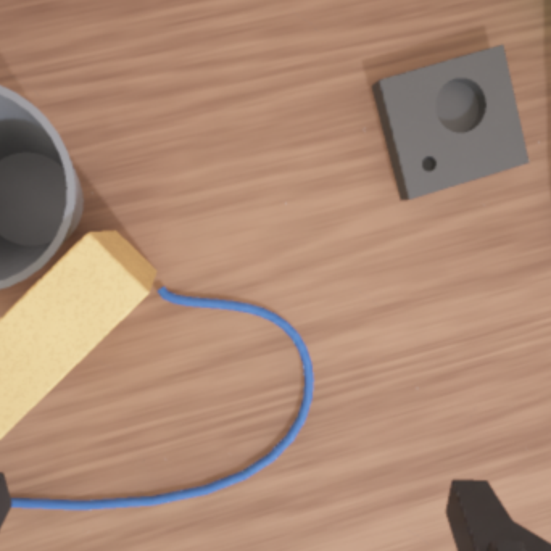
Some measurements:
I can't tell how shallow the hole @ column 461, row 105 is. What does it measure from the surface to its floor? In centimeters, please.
0.9
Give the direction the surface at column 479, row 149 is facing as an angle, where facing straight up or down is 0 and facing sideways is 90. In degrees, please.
0
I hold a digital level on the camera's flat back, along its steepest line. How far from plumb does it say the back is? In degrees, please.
80
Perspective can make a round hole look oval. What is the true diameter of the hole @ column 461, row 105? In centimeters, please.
3.1
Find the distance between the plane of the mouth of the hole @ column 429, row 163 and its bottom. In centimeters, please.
0.7
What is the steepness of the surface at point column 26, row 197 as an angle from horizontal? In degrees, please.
0
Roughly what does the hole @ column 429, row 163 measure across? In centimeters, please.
0.9
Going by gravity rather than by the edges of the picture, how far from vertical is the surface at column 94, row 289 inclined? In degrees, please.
90
